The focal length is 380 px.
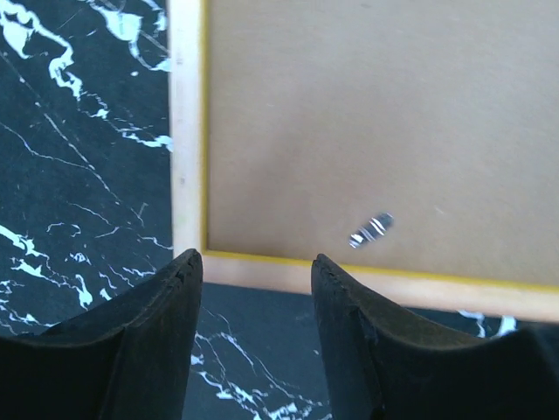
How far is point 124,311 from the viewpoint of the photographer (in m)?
0.09

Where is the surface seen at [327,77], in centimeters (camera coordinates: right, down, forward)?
(2.1, -5.9, 16.9)

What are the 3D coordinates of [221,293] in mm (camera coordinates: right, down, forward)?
(-34, 48, 217)

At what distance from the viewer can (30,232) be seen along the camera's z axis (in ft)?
0.73

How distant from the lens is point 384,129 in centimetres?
17.2

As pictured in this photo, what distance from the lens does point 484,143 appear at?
169 mm

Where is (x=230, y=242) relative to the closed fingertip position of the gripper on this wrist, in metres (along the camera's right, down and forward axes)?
(-0.016, -0.002, 0.047)

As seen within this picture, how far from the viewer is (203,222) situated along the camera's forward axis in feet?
0.63

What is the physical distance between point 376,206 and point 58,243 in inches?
7.34

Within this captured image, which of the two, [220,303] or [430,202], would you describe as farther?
[220,303]

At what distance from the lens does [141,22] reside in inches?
7.17

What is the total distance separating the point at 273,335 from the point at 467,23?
0.18 metres

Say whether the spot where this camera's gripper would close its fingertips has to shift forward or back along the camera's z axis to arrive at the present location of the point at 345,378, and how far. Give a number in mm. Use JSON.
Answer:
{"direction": "back", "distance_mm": 60}

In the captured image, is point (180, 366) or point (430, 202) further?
point (430, 202)

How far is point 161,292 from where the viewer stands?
0.322ft

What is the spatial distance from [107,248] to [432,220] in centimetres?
17.9

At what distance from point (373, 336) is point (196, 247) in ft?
0.44

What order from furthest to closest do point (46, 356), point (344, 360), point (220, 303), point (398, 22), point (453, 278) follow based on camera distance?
point (220, 303), point (453, 278), point (398, 22), point (344, 360), point (46, 356)

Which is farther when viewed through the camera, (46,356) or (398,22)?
(398,22)

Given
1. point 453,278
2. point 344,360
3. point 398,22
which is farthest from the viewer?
point 453,278

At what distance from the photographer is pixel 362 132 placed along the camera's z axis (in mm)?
174

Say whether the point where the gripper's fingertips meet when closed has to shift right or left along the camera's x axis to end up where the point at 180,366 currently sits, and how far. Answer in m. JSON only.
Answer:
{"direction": "left", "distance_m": 0.020}

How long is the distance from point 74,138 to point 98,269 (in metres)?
0.08

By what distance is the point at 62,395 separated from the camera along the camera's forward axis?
1.99 inches

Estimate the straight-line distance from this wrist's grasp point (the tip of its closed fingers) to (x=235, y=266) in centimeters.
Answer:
4.9

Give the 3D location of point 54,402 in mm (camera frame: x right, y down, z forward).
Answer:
(-30, 26, 49)

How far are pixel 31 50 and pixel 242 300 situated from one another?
0.579 feet
